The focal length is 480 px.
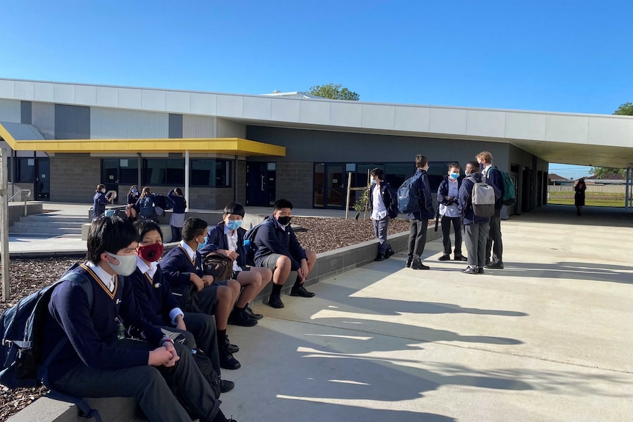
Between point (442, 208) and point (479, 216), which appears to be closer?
point (479, 216)

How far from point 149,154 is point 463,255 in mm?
17703

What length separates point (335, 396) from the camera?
3518 millimetres

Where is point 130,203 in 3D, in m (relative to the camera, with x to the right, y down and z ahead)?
(-5.59, -0.22, 14.50)

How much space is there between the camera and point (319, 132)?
2266cm

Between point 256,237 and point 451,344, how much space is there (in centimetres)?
251

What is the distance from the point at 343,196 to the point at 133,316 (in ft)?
64.5

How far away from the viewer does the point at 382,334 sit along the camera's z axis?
4.92m

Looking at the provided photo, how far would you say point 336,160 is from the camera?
73.4ft

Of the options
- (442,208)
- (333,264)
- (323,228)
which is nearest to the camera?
(333,264)

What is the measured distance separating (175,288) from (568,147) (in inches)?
788

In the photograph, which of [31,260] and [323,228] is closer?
[31,260]

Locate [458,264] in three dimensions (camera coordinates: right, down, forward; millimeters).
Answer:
(2618, 988, 8898)

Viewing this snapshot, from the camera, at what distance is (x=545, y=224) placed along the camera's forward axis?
1798 centimetres

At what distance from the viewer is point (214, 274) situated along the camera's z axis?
4.43 meters

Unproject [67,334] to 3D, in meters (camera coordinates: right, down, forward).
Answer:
(-1.28, 0.63, 2.48)

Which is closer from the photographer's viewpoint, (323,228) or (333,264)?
(333,264)

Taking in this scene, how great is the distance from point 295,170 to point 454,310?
59.2 feet

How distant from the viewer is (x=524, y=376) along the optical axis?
3.94m

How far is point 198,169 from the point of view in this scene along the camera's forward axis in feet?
74.1

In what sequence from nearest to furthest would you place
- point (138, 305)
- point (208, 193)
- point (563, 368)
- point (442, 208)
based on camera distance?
point (138, 305) < point (563, 368) < point (442, 208) < point (208, 193)

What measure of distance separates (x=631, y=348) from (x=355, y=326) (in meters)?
2.66

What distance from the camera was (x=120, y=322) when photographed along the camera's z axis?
3041mm
